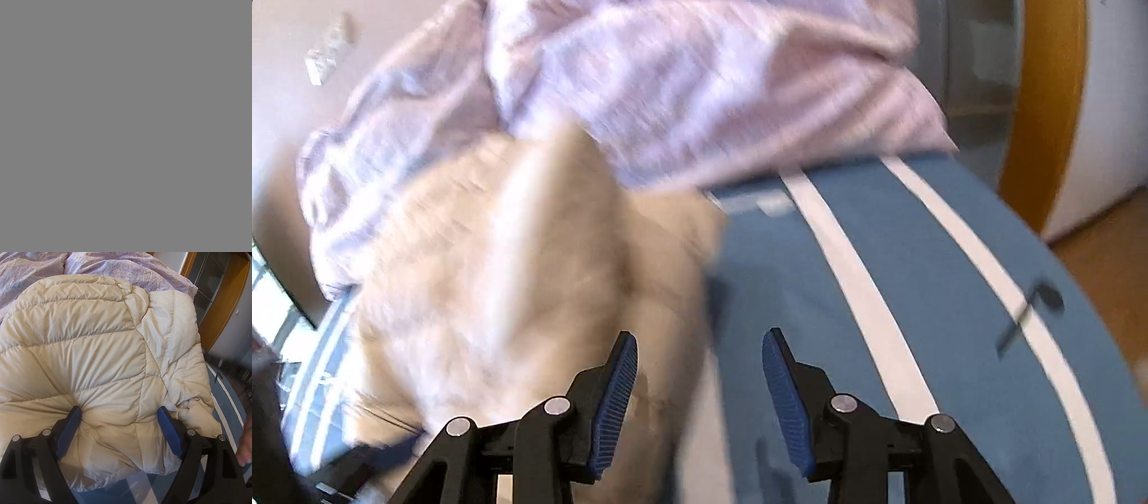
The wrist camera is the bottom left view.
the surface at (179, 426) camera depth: 0.082 m
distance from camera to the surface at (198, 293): 0.897 m
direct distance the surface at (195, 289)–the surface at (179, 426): 0.672 m
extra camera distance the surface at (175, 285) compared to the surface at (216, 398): 0.076 m
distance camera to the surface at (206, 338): 1.273 m
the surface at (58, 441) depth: 0.060 m
